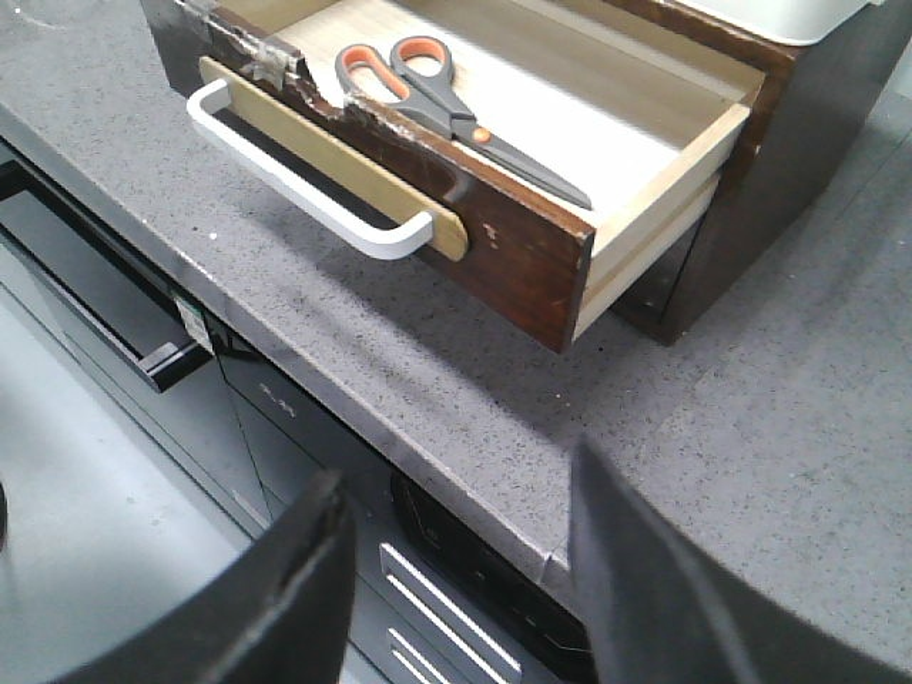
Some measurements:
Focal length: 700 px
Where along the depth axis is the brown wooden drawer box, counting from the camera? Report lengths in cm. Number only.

43.9

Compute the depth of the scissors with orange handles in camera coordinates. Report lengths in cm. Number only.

43.0

